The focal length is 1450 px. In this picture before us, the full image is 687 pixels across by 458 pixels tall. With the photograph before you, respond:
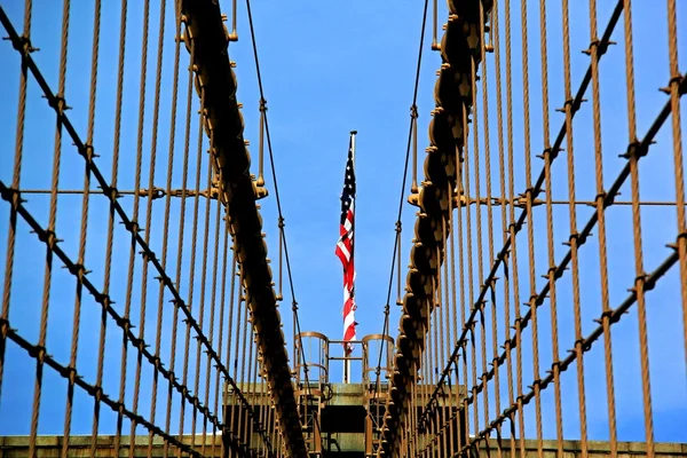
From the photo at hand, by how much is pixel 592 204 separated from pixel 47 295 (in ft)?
8.44

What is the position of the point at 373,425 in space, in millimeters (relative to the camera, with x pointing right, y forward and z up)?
(450, 21438, -2912)

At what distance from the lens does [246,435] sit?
17062mm

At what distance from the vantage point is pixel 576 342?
21.7ft

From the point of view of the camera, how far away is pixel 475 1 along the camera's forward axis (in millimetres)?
9555

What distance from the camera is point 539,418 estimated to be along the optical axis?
307 inches

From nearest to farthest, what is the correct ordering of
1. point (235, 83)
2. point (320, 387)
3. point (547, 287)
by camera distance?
1. point (547, 287)
2. point (235, 83)
3. point (320, 387)

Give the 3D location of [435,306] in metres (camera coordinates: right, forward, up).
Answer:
(0.89, 13.91, -0.74)

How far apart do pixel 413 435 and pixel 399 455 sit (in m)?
2.56

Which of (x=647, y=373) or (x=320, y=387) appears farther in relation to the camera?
(x=320, y=387)

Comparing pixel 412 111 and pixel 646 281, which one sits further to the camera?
pixel 412 111

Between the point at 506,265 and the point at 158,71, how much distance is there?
2690 mm

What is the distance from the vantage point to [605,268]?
19.9 feet

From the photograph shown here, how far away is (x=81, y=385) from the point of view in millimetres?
7520

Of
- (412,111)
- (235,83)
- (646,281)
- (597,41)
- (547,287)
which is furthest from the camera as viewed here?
(412,111)

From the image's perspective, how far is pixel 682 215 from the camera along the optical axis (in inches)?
181

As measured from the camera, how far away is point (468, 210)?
438 inches

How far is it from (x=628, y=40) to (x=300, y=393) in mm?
15999

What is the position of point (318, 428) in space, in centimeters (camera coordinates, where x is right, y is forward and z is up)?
(-36, 2111, -292)

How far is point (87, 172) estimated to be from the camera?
7.38 meters

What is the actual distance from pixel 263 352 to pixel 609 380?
11.4 meters

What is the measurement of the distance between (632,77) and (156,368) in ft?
17.6

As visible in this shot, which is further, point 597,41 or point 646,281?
point 597,41
